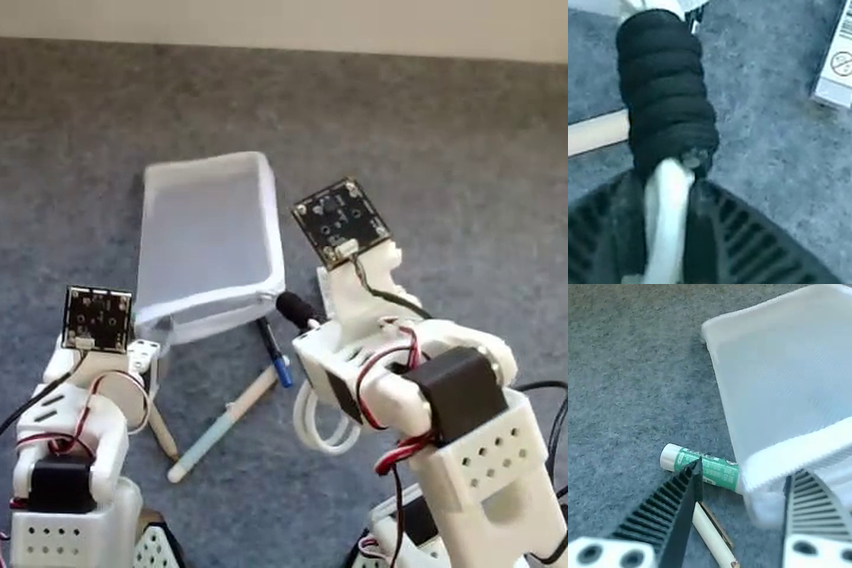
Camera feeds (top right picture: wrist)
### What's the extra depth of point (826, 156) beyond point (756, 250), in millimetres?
Around 166mm.

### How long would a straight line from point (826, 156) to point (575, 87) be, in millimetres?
Around 110mm.

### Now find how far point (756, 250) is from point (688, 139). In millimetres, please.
Around 27mm.

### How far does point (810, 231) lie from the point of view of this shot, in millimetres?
Around 274mm.

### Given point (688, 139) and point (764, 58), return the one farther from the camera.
Point (764, 58).

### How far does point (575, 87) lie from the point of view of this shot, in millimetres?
Around 274mm.

